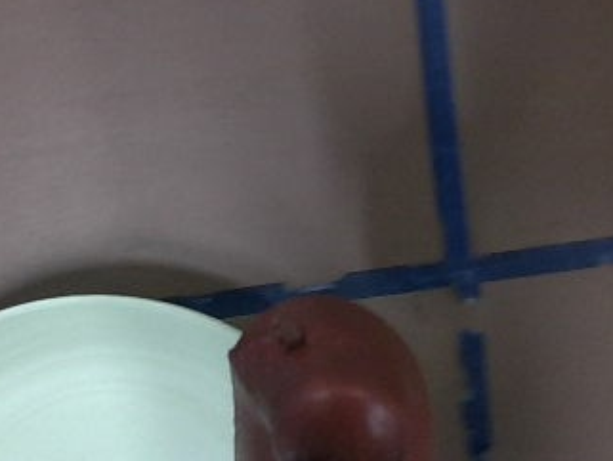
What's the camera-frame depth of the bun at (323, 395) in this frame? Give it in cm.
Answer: 14.5
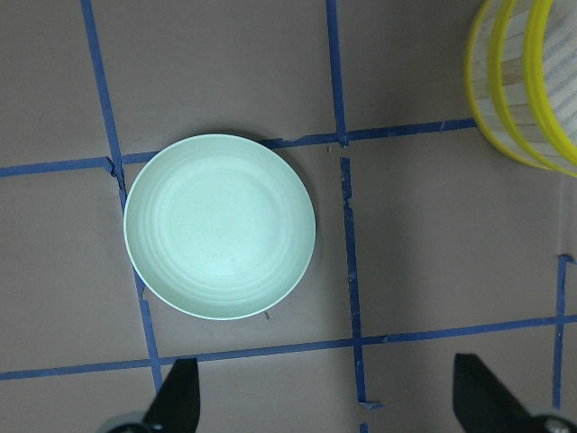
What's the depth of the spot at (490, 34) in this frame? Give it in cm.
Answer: 37.8
